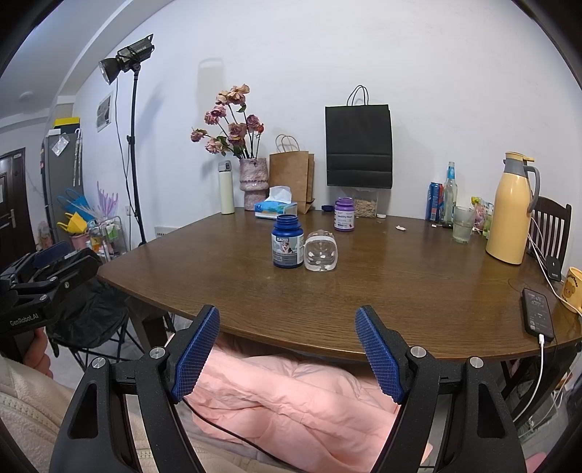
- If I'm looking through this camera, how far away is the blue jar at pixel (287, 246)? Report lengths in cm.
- 42.5 centimeters.
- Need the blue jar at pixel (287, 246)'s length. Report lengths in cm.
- It's 10.6 centimeters long.
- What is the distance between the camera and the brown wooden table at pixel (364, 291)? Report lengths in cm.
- The camera is 35.2 centimeters from the brown wooden table at pixel (364, 291).
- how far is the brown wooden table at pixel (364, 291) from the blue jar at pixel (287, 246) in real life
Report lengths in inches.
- My estimate is 6.5 inches.
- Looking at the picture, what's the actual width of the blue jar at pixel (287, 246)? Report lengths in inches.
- Maybe 2.5 inches.
